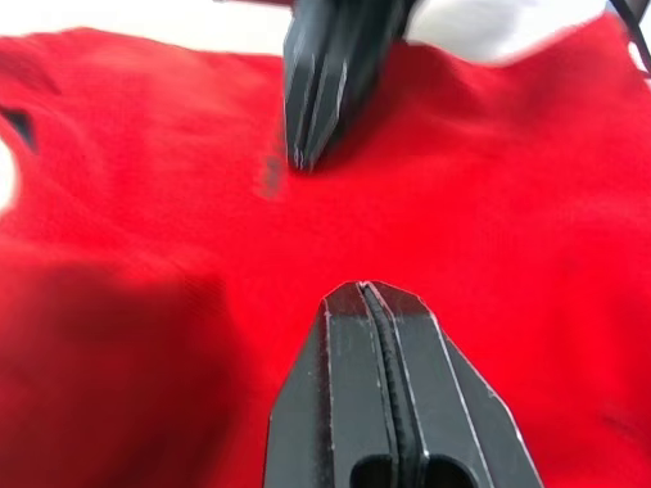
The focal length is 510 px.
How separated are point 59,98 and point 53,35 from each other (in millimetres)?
46

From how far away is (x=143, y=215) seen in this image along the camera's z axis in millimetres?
141

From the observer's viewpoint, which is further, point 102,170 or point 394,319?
point 102,170

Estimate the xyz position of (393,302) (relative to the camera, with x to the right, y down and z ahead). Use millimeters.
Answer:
(11, 9, 79)

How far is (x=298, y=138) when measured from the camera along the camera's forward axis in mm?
154

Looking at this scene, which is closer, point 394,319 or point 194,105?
point 394,319

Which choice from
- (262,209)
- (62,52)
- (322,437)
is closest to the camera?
(322,437)

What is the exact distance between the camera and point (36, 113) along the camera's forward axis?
17.3 centimetres

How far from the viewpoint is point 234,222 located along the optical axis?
0.458 feet

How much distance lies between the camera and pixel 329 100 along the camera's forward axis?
15.3cm

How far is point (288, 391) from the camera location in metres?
0.064

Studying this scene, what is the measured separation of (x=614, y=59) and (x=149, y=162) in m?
0.168

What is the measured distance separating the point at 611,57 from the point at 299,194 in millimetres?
131

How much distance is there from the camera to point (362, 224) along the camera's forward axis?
138mm

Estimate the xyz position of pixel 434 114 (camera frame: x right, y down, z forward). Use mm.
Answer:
(36, -42, 168)

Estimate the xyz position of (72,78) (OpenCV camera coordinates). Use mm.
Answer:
(-97, -63, 190)

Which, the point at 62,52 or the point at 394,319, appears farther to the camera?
the point at 62,52

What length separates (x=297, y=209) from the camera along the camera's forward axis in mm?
143

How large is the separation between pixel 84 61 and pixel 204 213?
105 mm

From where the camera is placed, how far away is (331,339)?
0.070 metres

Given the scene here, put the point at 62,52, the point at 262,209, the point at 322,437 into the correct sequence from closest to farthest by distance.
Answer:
the point at 322,437 < the point at 262,209 < the point at 62,52
